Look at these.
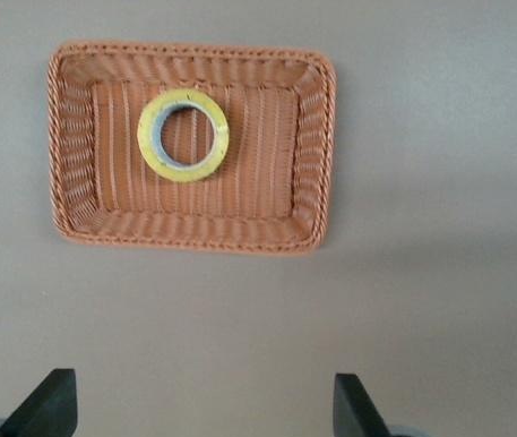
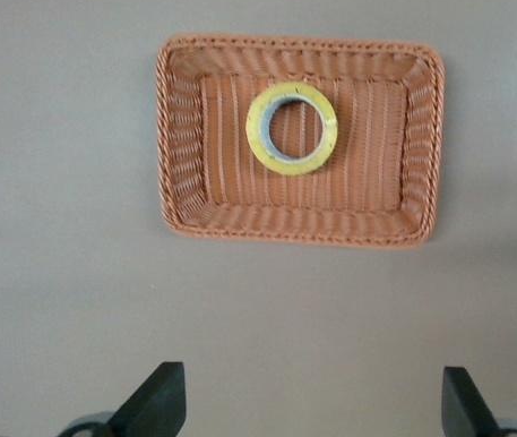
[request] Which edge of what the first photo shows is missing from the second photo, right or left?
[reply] right
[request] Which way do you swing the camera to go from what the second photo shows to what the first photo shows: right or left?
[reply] right
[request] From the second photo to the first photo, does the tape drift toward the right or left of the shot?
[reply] left
